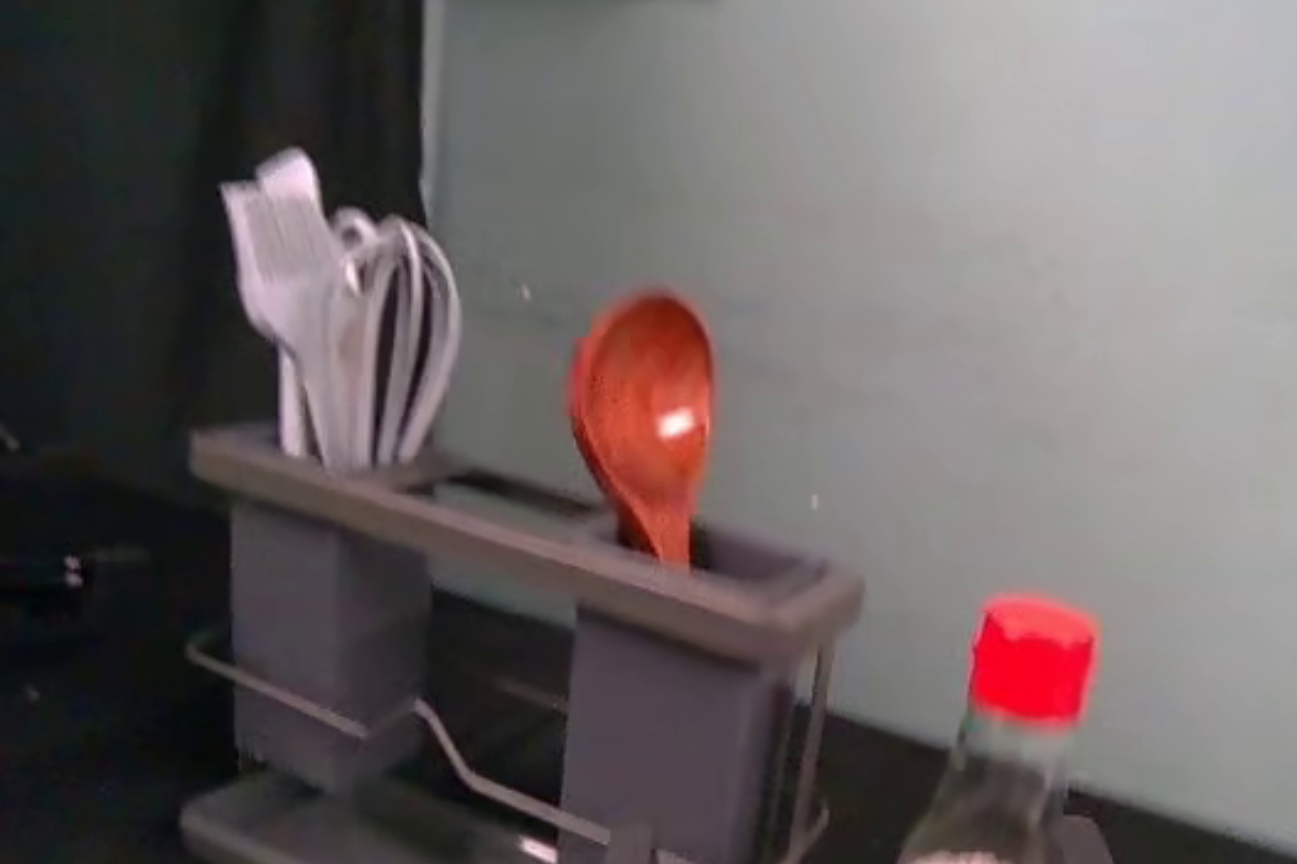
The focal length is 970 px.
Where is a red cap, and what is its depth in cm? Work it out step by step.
Location: (1037, 643)
Endpoints: (974, 645), (1089, 672)
Size in pixels = sqrt((1089 - 974)**2 + (672 - 645)**2) = 118 px
Physical size ~ 2.8 cm
Depth = focal length * physical size / size in pixels = 970 * 2.8 / 118 = 23.0 cm
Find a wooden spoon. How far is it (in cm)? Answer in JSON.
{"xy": [643, 365], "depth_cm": 29.7}
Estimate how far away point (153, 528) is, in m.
0.69
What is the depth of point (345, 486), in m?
0.30
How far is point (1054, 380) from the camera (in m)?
0.77
